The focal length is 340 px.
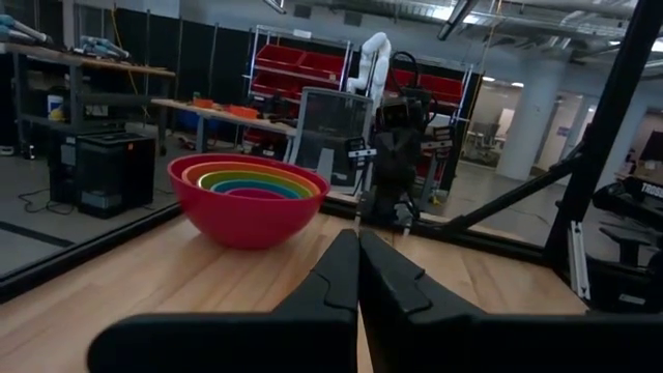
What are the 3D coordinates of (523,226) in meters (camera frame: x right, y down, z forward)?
(1.899, 0.370, 3.341)

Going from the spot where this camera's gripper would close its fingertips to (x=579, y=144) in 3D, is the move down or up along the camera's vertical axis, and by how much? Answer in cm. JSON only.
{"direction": "up", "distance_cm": 10.9}

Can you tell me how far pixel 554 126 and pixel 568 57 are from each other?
892mm

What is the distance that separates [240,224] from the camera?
0.46 m

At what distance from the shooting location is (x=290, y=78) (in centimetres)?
352.3

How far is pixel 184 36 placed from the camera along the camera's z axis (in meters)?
3.62

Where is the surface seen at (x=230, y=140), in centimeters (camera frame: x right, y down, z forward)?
(-122.3, -57.8, 395.0)

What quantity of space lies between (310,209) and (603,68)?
17.977ft

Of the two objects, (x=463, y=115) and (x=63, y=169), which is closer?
(x=63, y=169)

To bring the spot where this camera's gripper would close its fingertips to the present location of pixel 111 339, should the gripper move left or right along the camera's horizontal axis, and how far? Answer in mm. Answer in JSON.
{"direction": "left", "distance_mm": 34}

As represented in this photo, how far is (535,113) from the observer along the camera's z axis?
4469 millimetres

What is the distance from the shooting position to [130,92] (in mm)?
3414

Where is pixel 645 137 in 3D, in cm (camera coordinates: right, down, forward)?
(427.8, -71.6, 455.5)

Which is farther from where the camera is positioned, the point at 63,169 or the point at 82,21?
the point at 82,21

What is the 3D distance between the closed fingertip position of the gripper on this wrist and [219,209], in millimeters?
378

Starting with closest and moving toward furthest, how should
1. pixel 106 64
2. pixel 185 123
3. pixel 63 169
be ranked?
pixel 63 169 < pixel 106 64 < pixel 185 123

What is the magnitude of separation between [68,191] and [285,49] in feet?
7.64

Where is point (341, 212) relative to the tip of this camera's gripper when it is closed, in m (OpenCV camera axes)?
(0.006, 0.035, 0.659)

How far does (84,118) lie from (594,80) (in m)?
5.89

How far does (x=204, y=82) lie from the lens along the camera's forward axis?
3654 millimetres

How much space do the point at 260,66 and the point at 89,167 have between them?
192.9cm

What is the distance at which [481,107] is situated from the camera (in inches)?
179.78

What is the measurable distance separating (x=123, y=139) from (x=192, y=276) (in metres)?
2.23

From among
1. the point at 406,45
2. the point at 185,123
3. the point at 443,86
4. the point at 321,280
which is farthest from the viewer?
the point at 406,45

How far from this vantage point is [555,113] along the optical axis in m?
4.53

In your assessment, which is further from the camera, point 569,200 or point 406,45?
point 406,45

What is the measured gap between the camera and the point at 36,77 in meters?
3.03
